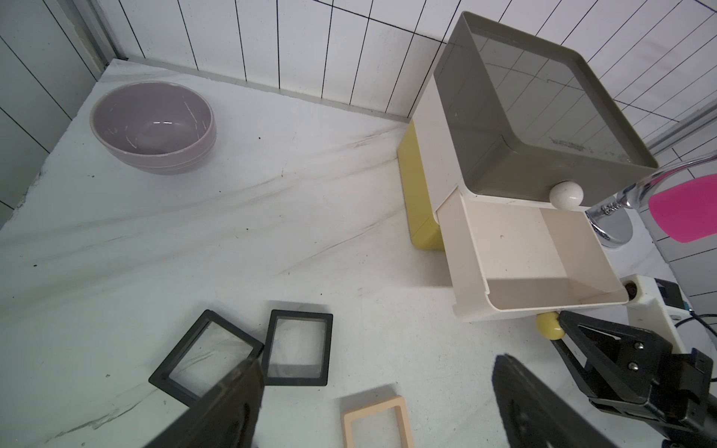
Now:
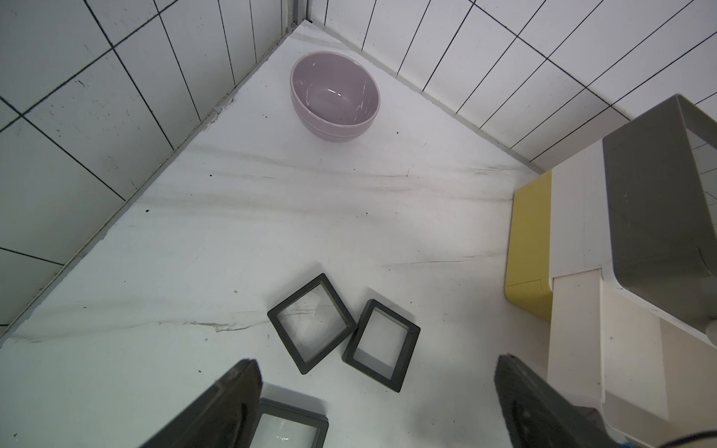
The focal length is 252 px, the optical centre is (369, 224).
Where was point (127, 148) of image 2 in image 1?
out of view
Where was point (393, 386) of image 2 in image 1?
[322, 381]
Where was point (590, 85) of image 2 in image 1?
[417, 29]
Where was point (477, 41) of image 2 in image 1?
[301, 23]
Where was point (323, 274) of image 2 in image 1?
[207, 311]
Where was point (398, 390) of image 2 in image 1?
[325, 383]
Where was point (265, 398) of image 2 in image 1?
out of view
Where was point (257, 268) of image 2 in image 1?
[130, 340]
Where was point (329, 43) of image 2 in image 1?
[152, 74]
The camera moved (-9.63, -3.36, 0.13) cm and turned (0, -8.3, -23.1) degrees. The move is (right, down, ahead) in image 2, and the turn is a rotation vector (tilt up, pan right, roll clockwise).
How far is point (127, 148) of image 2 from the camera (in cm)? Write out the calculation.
In image 1: out of view, so can't triangulate
Estimated depth ~ 26.7 cm
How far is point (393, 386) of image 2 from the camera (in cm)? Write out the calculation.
In image 1: (322, 381)
Lens distortion: small, but non-square pixels can throw off triangulation
Estimated depth ~ 27.0 cm
